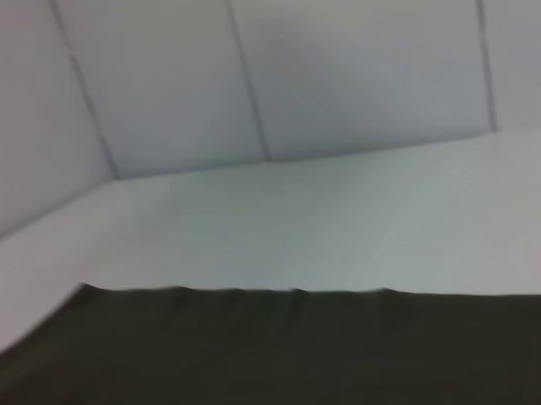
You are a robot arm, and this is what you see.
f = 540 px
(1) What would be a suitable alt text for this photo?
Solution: A blurry view of a dark shape in front of a pale surface and a pale background.
(2) Would the spot at (374, 375) be more than 20 centimetres from the camera in this shot? Answer yes or no.
Solution: yes
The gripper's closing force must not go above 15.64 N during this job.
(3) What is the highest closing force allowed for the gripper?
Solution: The highest closing force allowed is 15.64 N.
(4) Has the point seen at (282, 357) got more than 20 centimetres of space between it and the camera? Answer yes or no.
Solution: yes
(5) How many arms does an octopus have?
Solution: Eight arms
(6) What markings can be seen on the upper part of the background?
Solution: Thin, darker lines run down it and divide it into sections.
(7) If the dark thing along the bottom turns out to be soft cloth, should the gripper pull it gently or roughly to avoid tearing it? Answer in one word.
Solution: Gently
